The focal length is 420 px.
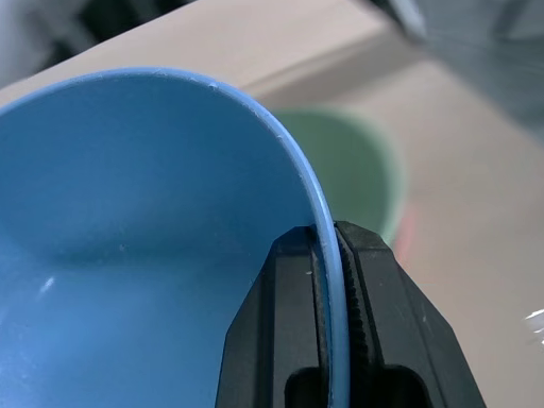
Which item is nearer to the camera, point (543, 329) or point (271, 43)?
point (543, 329)

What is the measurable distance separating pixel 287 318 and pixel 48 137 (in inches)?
3.97

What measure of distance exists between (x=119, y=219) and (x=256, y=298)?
8.4 centimetres

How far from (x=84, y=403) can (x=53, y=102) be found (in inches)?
3.61

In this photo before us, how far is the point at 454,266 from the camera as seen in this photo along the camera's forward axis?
211 mm

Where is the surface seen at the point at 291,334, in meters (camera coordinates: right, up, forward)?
(0.003, -0.019, 0.062)

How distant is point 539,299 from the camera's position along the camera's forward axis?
189mm

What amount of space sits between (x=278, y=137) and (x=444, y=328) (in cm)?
4.7

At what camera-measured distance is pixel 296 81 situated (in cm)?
37.2

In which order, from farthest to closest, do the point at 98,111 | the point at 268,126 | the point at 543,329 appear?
1. the point at 543,329
2. the point at 98,111
3. the point at 268,126

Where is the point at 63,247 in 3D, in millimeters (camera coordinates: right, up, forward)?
(-72, -15, 146)

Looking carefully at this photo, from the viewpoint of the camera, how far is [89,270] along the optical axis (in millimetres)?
145

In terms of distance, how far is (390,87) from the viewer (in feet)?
1.057

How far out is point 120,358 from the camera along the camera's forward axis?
0.430ft

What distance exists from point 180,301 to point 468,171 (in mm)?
192

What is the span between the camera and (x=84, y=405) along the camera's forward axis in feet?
0.426

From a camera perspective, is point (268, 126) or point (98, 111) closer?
point (268, 126)

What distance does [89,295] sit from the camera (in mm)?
143

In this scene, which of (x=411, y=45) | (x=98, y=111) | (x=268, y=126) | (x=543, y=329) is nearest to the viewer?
(x=268, y=126)

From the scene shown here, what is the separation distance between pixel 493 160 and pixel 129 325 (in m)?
0.220

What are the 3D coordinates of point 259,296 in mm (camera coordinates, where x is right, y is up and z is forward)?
(-2, -15, 69)

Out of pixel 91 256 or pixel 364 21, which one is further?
pixel 364 21

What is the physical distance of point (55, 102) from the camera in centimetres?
11.9
